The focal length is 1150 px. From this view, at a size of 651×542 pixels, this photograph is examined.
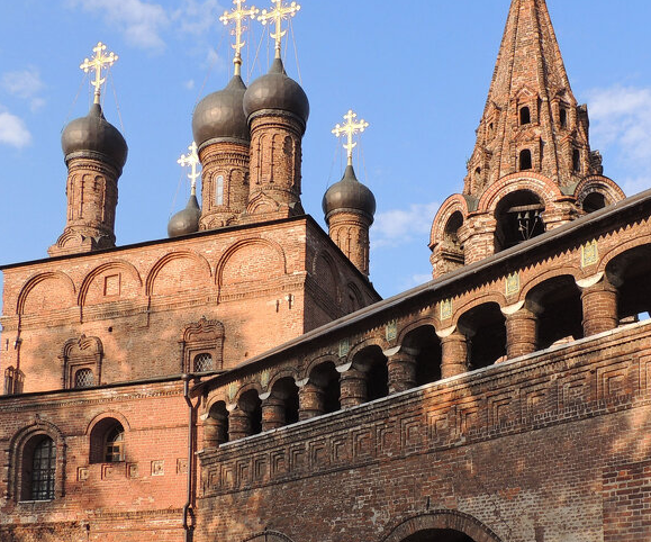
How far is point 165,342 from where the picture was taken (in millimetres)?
24786

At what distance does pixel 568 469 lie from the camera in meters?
12.2

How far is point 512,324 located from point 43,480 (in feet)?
37.9

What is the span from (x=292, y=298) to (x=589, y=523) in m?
12.5

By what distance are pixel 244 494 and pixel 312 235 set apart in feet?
24.4

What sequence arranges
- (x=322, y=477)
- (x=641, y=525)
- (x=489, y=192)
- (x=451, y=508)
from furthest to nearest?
(x=489, y=192) → (x=322, y=477) → (x=451, y=508) → (x=641, y=525)

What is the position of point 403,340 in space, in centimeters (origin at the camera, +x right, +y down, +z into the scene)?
(106, 94, 1562)

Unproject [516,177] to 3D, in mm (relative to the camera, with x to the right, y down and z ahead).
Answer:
(3958, -1944, 23647)

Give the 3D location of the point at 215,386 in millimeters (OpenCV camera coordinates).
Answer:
(-1918, 2008, 20140)

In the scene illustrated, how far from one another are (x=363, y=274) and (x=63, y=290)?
759 centimetres

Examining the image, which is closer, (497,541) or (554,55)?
(497,541)

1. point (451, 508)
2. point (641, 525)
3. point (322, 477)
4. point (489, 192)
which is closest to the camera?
point (641, 525)

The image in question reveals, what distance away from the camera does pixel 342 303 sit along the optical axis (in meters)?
26.4

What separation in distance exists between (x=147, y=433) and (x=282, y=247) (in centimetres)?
544

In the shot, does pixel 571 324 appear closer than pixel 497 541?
No

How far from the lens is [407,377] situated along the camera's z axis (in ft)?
51.0

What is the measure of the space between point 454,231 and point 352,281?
369cm

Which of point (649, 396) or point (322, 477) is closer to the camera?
point (649, 396)

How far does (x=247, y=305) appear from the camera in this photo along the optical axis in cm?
2416

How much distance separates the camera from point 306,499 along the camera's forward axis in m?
16.7

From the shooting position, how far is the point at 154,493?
20.1 m

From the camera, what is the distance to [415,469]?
1455 centimetres

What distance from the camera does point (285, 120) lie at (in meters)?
26.7
